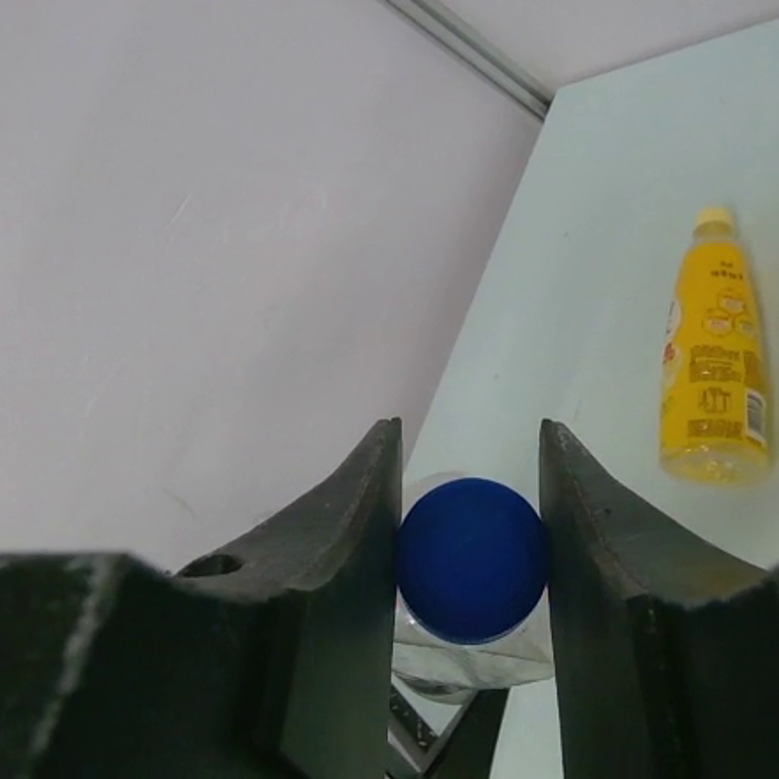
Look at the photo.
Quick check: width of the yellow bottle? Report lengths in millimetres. 63 mm
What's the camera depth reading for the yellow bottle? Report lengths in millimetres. 439 mm
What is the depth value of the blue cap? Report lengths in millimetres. 125 mm
